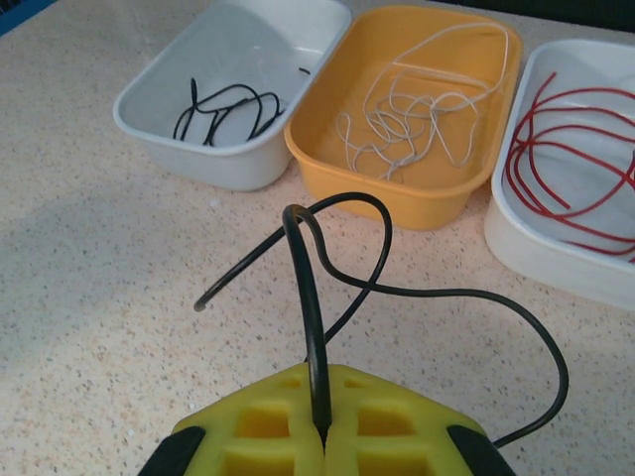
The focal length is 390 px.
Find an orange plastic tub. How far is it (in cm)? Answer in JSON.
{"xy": [427, 193], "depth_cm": 26.2}
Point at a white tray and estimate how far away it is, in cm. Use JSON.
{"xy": [523, 238], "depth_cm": 24.9}
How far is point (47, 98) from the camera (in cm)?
45.6
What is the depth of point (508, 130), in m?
0.290
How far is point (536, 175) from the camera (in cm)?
31.9
